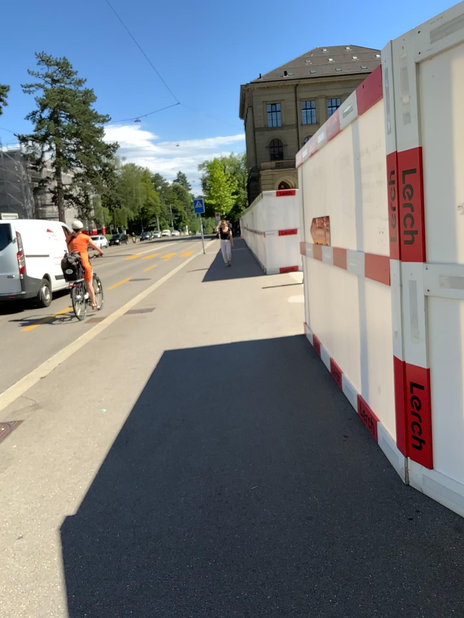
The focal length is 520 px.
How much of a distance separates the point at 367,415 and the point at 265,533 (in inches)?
52.6

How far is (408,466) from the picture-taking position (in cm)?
264

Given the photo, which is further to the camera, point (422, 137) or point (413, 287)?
point (413, 287)

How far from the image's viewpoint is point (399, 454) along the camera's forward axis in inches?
108

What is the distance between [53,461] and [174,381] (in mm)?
1624

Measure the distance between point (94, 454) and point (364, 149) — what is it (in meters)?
2.56

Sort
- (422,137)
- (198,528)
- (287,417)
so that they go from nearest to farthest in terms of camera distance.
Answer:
(422,137) < (198,528) < (287,417)

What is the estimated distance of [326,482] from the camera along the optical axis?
272 cm

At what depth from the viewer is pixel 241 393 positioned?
4.30 meters

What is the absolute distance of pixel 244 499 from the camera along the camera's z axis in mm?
2627

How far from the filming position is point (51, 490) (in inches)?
116

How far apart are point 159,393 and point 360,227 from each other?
2.28 m

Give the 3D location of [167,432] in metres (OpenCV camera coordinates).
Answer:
(-0.46, 0.87, 3.62)

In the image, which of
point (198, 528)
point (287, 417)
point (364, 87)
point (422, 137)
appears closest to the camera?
point (422, 137)

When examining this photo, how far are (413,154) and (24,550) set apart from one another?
99.1 inches

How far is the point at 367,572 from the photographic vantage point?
202cm

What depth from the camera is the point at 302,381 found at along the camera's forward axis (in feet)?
14.8

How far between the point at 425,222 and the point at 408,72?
652 millimetres

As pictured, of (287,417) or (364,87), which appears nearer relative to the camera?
(364,87)

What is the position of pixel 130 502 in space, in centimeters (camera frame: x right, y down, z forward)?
(-54, 102, 272)

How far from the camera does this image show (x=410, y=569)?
2014mm

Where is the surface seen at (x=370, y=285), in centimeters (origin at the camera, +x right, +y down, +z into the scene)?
(80, -13, 303)
